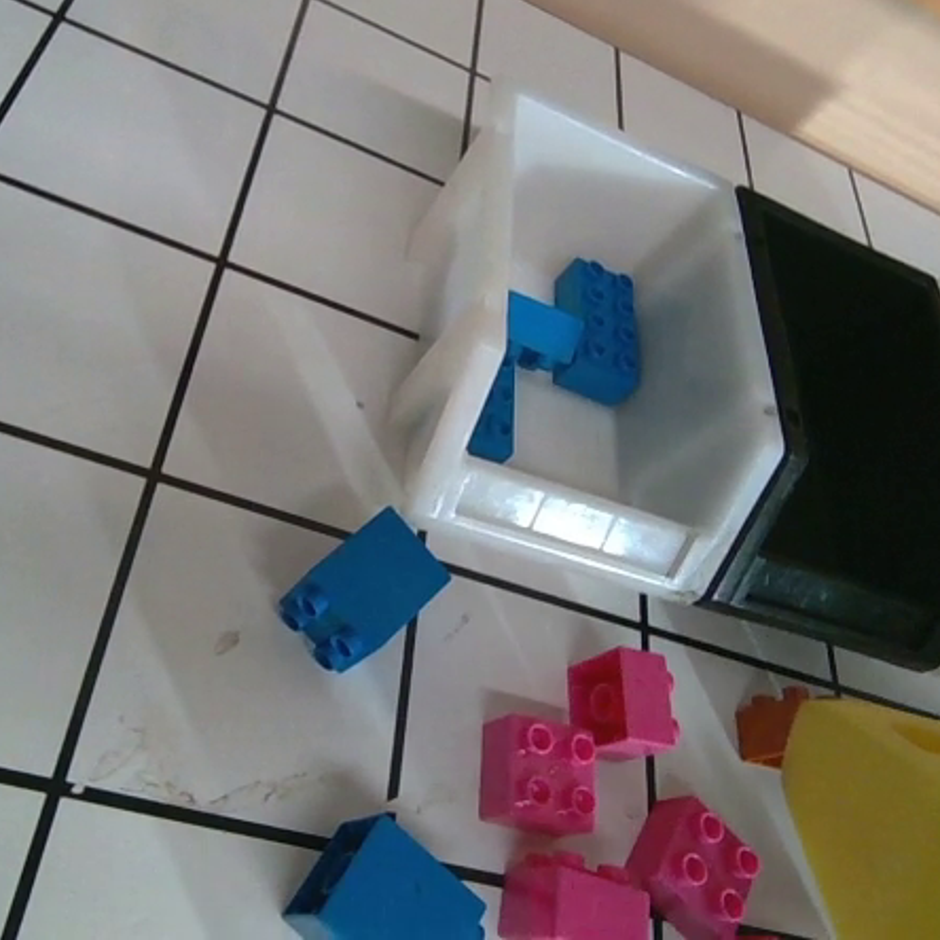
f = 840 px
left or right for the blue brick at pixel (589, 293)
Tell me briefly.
Confirmed: right.
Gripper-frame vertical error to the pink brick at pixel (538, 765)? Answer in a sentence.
In the gripper's own frame, the vertical correction needed to align with the pink brick at pixel (538, 765) is 139 millimetres down.
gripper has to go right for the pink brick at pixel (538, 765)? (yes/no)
yes
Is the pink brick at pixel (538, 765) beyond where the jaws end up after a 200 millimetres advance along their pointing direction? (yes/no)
no
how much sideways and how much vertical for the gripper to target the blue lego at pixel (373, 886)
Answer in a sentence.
2 millimetres to the right and 130 millimetres down should do it.
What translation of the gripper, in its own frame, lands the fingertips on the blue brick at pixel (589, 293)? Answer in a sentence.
In the gripper frame, the offset from the fingertips to the blue brick at pixel (589, 293) is 101 millimetres to the right, 37 millimetres down and 298 millimetres forward.
